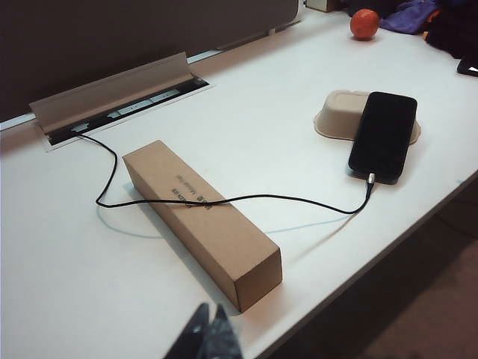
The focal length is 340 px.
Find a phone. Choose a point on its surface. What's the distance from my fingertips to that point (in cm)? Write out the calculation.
Where the fingertips would meet: at (212, 316), depth ≈ 9.5 cm
Phone: at (384, 132), depth ≈ 55.8 cm
Forward = object depth − fingertip depth = 55.8 − 9.5 = 46.3 cm
Right of the fingertips ≈ 23.7 cm
Down from the fingertips ≈ -11.6 cm
Distance = √(forward² + right² + down²) = √(46.3² + 23.7² + (-11.6)²) = 53.3 cm
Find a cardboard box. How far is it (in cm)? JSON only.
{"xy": [234, 252], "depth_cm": 37.6}
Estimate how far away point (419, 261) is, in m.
1.27
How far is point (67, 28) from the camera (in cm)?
69.0
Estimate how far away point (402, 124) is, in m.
0.56
